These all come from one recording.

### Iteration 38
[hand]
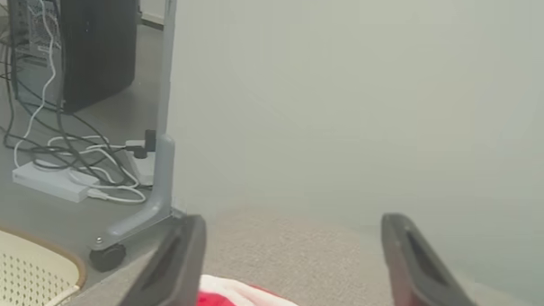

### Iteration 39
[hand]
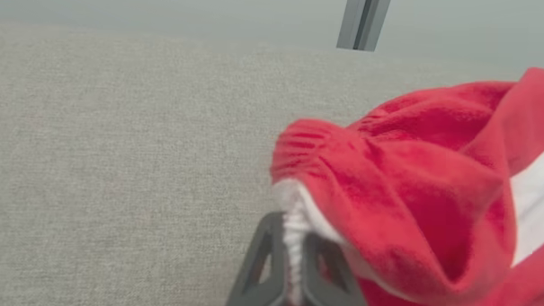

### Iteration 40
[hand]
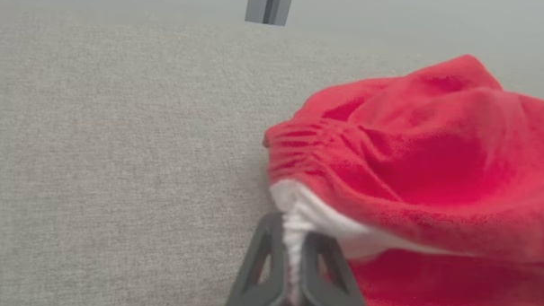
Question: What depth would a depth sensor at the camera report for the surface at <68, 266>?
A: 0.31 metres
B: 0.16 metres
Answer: B: 0.16 metres

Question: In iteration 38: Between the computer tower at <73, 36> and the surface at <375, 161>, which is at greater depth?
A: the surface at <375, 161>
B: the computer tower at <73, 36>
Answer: B: the computer tower at <73, 36>

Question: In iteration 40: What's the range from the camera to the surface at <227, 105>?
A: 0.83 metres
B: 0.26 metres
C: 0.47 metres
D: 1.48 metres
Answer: B: 0.26 metres

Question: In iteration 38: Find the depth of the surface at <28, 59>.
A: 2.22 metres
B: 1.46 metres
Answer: B: 1.46 metres

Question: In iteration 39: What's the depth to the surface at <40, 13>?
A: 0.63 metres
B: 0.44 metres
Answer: A: 0.63 metres

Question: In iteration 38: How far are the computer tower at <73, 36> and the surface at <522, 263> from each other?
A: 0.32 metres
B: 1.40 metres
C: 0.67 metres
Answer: B: 1.40 metres

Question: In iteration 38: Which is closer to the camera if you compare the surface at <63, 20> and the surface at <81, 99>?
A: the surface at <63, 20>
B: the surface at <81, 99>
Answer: A: the surface at <63, 20>

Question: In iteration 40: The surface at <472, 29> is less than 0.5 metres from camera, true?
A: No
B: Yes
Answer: A: No

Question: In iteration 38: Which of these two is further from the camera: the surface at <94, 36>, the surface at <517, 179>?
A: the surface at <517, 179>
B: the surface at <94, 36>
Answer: B: the surface at <94, 36>

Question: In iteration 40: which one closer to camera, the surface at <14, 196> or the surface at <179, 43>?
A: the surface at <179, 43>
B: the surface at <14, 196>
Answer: B: the surface at <14, 196>

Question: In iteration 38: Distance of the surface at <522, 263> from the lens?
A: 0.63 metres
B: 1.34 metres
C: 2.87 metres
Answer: A: 0.63 metres

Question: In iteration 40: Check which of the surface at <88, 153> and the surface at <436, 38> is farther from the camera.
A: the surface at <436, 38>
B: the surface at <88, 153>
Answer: A: the surface at <436, 38>

